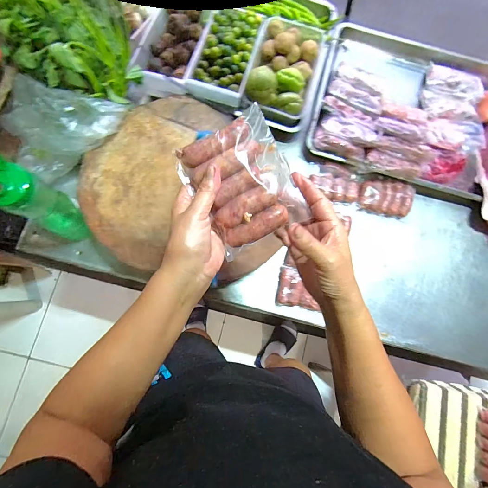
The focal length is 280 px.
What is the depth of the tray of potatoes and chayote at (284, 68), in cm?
69.1
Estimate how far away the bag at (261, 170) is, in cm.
32.0
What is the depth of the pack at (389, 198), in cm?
70.9
